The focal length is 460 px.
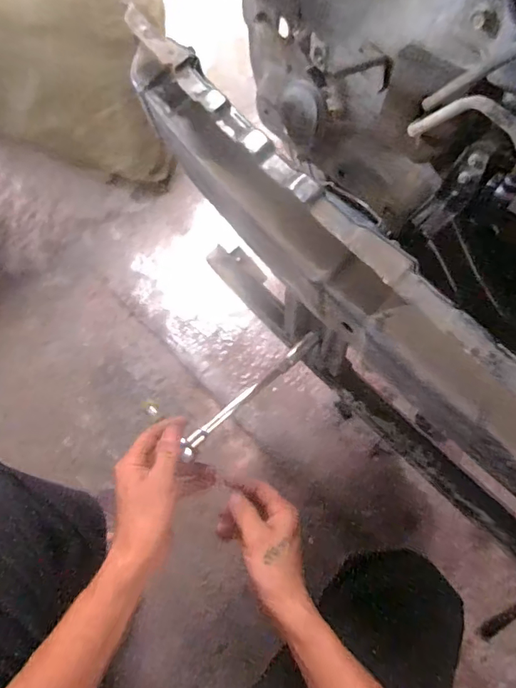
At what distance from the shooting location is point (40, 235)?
1.171 meters

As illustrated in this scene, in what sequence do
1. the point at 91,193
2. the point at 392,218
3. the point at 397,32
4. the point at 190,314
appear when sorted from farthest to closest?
the point at 91,193, the point at 190,314, the point at 392,218, the point at 397,32

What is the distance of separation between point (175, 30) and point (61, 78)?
1.215ft

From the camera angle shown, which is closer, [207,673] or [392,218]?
[392,218]

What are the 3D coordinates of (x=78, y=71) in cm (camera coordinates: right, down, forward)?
(-40.1, -60.9, 103.8)

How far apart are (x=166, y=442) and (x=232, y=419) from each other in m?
0.478

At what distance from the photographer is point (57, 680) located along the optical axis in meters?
0.385

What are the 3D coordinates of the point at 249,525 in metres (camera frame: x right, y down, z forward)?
(-0.009, 0.185, 0.475)

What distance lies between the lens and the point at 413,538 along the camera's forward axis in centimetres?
82.0

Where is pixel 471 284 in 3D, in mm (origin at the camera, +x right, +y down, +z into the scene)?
(229, -64, 498)

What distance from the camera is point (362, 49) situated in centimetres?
43.4

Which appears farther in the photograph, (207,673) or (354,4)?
(207,673)

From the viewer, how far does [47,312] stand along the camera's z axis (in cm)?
106.4

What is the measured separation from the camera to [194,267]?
3.615 feet

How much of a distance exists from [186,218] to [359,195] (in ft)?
2.313

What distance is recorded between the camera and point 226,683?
0.762 m

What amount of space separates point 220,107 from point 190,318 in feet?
2.185

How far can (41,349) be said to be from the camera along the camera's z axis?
1021 mm

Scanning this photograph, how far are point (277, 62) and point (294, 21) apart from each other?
69 mm

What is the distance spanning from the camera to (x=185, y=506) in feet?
2.824

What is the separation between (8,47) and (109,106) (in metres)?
0.224

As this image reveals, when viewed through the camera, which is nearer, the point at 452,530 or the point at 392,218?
the point at 392,218

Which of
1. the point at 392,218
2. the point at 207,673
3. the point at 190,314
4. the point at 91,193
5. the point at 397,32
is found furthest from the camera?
the point at 91,193
